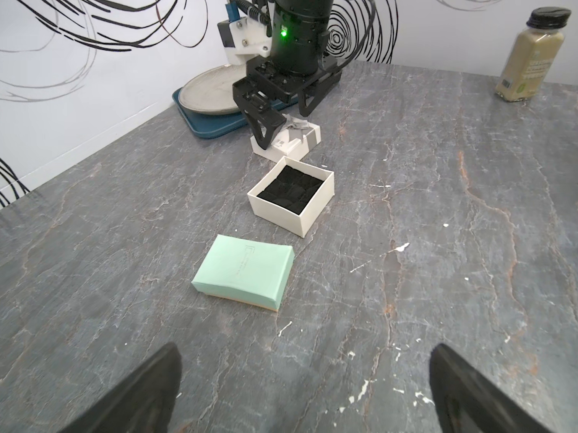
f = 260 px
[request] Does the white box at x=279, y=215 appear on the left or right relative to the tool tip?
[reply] left
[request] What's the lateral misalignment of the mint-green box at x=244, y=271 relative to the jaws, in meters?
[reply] left 0.056 meters
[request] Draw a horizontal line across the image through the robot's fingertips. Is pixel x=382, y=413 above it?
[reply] no
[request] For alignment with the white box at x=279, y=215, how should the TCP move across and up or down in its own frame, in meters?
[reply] left 0.030 meters, then down 0.050 meters
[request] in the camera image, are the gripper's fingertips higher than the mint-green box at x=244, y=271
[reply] no
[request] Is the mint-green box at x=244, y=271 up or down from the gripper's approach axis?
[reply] down
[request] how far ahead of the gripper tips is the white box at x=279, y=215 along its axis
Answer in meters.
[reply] ~0.187 meters
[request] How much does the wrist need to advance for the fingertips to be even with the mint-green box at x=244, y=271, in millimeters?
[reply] ~117 millimeters
